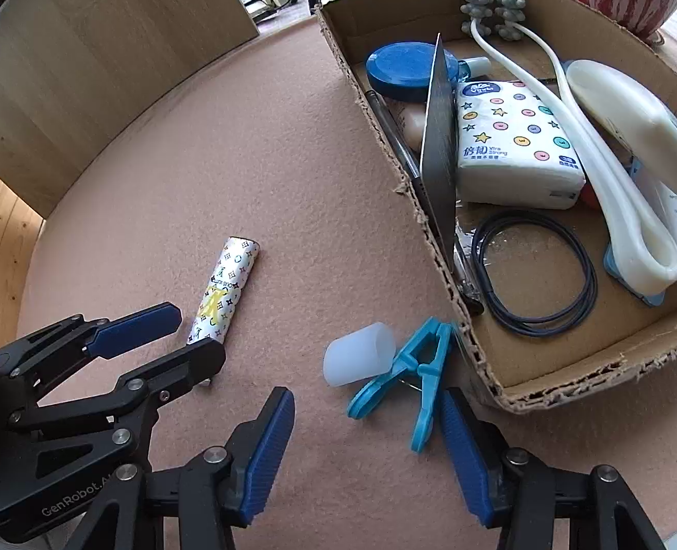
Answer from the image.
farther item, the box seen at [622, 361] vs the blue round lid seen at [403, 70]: blue round lid
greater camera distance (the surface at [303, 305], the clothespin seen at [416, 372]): surface at [303, 305]
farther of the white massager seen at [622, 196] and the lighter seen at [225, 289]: lighter
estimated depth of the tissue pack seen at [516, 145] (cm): 10.6
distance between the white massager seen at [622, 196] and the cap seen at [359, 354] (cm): 11.2
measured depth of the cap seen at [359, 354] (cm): 11.6
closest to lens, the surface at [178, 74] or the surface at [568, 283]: surface at [568, 283]
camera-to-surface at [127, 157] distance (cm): 32.1
